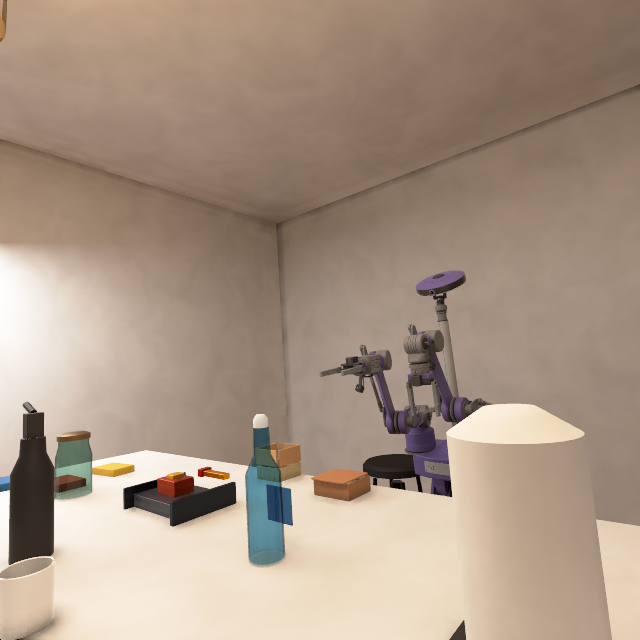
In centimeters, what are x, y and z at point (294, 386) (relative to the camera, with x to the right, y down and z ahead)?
(-30.1, 78.5, 489.4)

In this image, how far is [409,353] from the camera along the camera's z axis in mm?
1447

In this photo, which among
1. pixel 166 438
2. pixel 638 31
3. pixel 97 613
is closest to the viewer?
pixel 97 613

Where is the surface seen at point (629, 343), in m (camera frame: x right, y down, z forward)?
(2.152, 0.163, 2.882)

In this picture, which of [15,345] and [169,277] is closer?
[15,345]

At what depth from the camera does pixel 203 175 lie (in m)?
3.81

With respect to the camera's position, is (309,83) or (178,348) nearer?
(309,83)

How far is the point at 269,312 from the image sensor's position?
4.92 meters

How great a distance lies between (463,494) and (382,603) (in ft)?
1.24

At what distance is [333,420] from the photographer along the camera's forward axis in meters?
4.50

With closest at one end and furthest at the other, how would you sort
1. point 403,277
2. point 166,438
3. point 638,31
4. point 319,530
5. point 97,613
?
point 97,613 → point 319,530 → point 638,31 → point 166,438 → point 403,277

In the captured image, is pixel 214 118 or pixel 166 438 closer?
pixel 214 118

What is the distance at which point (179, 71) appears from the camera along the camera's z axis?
2.49 meters

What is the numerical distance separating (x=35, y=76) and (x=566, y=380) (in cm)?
406.5

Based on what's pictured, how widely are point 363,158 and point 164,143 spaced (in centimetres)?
166.4

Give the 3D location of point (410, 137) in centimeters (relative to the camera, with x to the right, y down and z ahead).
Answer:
(74.0, -149.2, 339.0)

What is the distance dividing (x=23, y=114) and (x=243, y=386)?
115.83 inches

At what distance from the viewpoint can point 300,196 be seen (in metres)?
4.41

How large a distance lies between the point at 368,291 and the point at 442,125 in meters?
1.67

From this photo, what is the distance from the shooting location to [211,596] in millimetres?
765

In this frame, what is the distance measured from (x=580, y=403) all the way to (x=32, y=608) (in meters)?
3.37

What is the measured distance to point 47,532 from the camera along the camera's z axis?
0.99m

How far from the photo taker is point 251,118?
3.00 m
